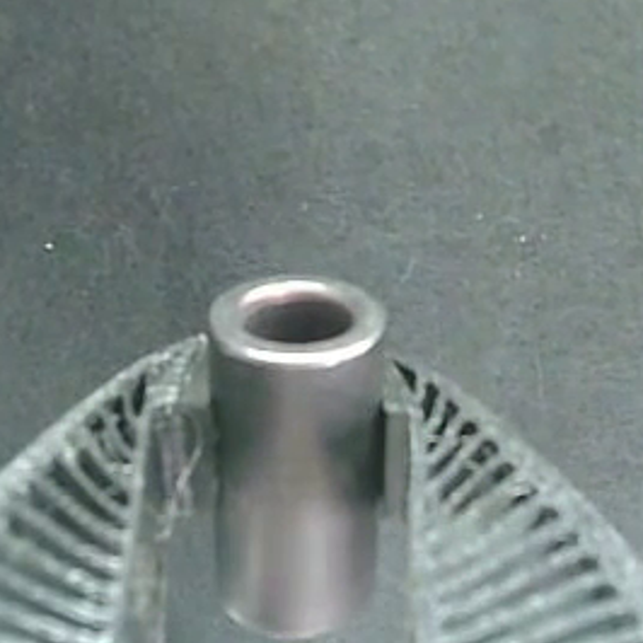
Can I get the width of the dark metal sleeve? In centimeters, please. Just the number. 1.9
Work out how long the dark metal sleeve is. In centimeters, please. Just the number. 4.3
